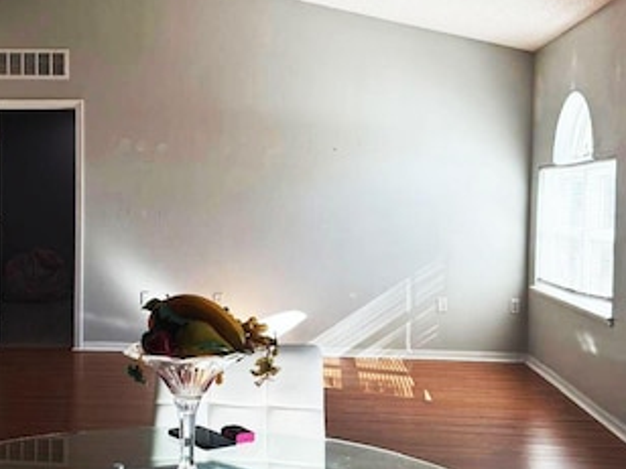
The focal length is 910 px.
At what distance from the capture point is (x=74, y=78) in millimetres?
7418

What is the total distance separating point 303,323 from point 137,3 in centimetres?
299

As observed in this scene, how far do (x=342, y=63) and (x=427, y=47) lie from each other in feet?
2.27

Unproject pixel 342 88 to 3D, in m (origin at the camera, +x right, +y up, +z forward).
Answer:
(0.23, 1.19, 7.48)

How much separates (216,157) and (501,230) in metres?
2.39

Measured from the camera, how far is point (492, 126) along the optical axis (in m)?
7.52

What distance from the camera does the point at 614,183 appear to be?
5589mm

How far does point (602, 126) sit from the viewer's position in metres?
5.78

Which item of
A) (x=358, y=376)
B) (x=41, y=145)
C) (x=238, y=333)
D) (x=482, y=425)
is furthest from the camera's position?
(x=41, y=145)

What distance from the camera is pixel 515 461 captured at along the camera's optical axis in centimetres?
470

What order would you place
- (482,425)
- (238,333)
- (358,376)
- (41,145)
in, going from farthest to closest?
(41,145) → (358,376) → (482,425) → (238,333)

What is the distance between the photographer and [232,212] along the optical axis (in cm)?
750

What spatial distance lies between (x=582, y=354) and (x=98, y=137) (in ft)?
13.4

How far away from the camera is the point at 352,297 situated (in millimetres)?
7570

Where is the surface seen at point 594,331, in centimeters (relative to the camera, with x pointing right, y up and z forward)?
(174, -61, 589)

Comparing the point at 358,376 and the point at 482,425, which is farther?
the point at 358,376

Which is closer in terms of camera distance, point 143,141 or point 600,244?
point 600,244

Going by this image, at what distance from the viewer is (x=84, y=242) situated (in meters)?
7.47

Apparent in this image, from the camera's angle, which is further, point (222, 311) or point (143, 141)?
point (143, 141)

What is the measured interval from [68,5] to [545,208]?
13.7 feet

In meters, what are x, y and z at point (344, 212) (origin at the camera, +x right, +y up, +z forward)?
(0.25, 0.18, 7.54)

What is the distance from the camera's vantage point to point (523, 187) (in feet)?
24.9

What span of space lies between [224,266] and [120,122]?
148 cm
